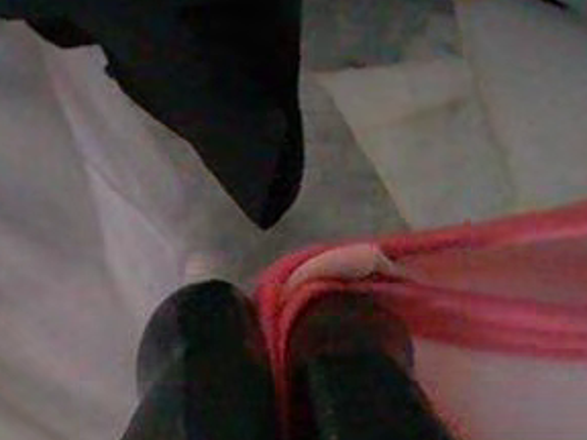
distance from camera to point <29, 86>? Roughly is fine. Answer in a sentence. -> From the viewpoint of this photo, point <29, 86> is 447mm away.
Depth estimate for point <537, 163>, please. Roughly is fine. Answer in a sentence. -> Seen from the camera, point <537, 163> lies at a depth of 824mm.
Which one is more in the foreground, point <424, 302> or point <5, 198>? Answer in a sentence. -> Of point <424, 302> and point <5, 198>, the one in front from the camera's view is point <424, 302>.
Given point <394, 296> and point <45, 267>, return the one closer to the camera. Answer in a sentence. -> Comparing point <394, 296> with point <45, 267>, the nearer to the camera is point <394, 296>.
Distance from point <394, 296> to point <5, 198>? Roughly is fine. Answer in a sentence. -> Taking depth into account, point <5, 198> and point <394, 296> are 378mm apart.
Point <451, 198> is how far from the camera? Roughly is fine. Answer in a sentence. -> The camera sees point <451, 198> at a depth of 816mm.
